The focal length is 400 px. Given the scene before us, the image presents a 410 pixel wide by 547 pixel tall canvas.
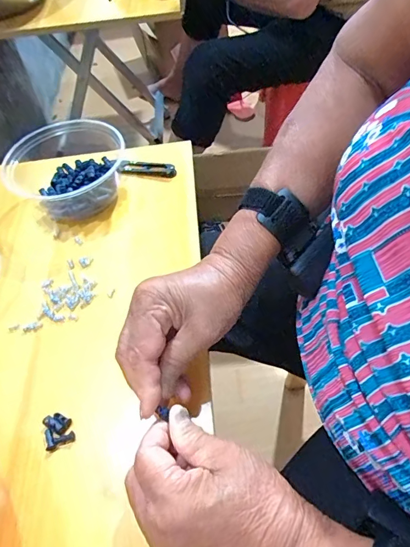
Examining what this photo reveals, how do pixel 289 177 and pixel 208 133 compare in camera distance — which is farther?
pixel 208 133

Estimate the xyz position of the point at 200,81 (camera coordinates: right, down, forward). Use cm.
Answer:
(-0.7, -44.7, 90.7)

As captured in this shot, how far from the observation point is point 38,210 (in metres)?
0.488

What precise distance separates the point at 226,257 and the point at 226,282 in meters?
0.023

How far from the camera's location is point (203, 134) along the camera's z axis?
1.022 meters

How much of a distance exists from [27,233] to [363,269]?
390 mm

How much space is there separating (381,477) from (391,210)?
0.593 feet

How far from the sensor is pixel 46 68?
1466 millimetres

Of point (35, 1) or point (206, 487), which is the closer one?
point (206, 487)

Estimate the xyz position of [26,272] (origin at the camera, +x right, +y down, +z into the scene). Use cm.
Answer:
(-19.0, -0.2, 44.1)

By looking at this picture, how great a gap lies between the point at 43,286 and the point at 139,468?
0.755 feet

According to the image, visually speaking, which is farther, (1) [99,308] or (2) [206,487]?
(1) [99,308]

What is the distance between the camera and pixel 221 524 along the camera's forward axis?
23.1cm

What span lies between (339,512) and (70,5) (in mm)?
1033

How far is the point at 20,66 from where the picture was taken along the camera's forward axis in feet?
4.220

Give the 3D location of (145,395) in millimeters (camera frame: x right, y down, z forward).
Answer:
(-40, 86, 286)

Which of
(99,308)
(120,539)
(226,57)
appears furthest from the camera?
(226,57)

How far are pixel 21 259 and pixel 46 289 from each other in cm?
6.2

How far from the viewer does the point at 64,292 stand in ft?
1.359

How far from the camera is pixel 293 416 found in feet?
2.606

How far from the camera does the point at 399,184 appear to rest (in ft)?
0.640

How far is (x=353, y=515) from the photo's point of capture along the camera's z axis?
0.268 meters

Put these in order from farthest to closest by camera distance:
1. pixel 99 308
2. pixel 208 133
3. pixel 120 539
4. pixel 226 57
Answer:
pixel 208 133
pixel 226 57
pixel 99 308
pixel 120 539
